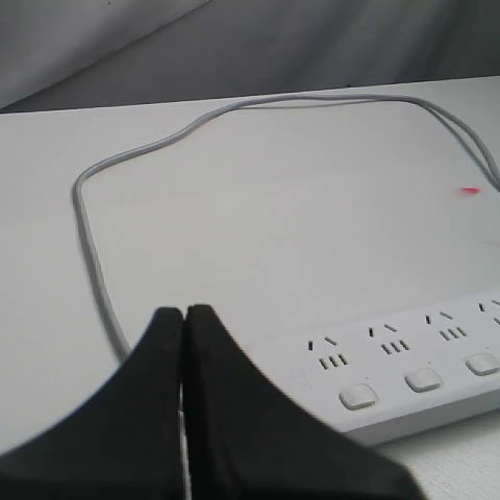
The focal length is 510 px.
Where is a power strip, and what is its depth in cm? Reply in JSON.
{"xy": [388, 377], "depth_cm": 28.8}
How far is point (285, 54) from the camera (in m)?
0.81
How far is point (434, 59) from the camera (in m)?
0.86
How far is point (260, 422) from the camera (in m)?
0.07
